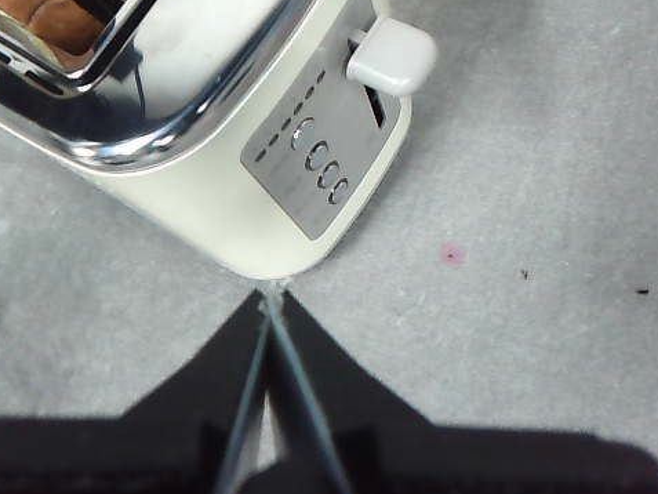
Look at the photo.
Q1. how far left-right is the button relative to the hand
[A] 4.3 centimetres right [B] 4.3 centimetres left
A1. [A]

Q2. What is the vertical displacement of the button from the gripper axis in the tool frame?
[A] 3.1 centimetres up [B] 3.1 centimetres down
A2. [A]

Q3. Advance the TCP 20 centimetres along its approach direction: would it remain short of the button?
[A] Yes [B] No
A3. [B]

